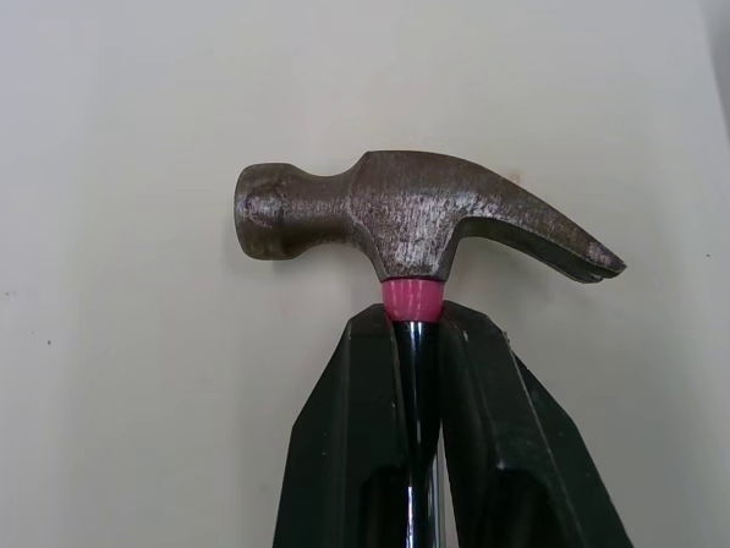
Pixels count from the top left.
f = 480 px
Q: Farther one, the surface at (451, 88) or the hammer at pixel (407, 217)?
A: surface at (451, 88)
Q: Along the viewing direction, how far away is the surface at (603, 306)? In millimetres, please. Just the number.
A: 109
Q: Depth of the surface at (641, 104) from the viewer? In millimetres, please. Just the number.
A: 119
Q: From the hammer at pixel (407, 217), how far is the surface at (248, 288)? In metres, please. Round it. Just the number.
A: 0.04
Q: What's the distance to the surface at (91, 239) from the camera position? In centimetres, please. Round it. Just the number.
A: 12
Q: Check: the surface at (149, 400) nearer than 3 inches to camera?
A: Nope
